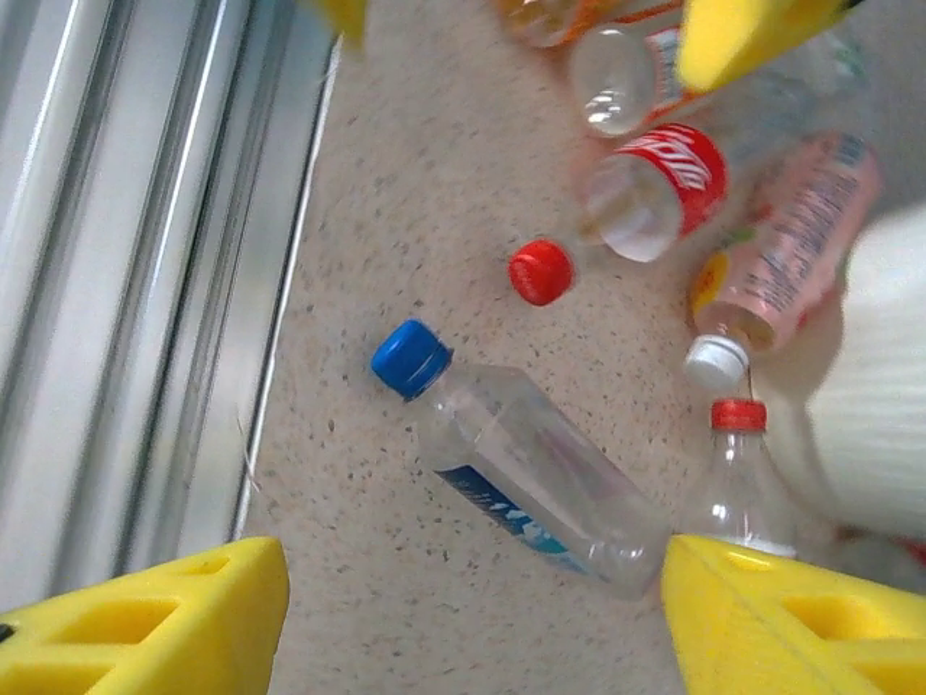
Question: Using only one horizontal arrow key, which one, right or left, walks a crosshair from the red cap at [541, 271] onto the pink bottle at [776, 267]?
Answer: Right.

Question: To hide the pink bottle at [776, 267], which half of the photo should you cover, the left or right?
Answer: Right.

